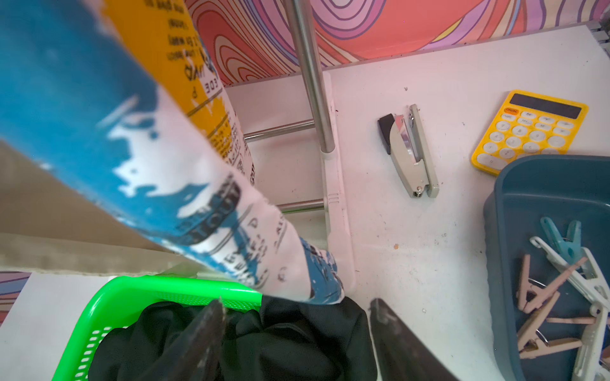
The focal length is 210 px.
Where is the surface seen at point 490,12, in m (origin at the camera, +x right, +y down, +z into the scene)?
(0.370, -0.312, 0.402)

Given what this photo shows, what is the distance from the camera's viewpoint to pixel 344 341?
0.627 ft

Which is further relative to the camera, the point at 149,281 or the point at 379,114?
the point at 379,114

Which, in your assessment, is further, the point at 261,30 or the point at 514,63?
the point at 261,30

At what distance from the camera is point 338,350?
193 millimetres

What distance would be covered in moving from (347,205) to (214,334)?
0.29 metres

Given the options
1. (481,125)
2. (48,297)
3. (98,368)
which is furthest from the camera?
(48,297)

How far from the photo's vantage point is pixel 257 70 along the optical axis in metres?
0.58

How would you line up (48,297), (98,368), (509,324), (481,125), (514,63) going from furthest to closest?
(48,297) → (514,63) → (481,125) → (98,368) → (509,324)

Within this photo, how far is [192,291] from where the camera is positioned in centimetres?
26.3

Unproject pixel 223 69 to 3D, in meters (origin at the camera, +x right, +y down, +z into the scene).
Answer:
(-0.198, -0.316, 0.599)

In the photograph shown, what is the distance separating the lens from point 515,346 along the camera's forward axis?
0.604 ft

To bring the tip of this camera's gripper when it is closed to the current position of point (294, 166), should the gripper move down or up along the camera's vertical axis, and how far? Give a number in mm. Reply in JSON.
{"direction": "up", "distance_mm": 93}

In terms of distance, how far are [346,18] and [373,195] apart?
14.24 inches

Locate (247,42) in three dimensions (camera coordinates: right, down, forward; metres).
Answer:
(-0.115, -0.340, 0.527)

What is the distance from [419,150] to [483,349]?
0.786ft

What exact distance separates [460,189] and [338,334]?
10.47 inches

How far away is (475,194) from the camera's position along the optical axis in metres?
0.30

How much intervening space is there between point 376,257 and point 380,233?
1.34 inches

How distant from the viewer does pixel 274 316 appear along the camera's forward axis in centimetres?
21.9

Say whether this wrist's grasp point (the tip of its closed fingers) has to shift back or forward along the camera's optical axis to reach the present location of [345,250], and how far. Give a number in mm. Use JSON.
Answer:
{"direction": "forward", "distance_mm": 190}

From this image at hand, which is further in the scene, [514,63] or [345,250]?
[514,63]

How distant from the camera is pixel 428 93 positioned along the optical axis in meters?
0.40

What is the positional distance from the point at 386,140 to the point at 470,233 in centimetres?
17.0

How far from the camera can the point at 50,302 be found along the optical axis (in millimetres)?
447

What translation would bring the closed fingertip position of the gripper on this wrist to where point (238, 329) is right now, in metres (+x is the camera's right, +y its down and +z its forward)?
(-0.067, 0.103, 0.157)

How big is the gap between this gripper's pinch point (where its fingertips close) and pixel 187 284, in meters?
0.22
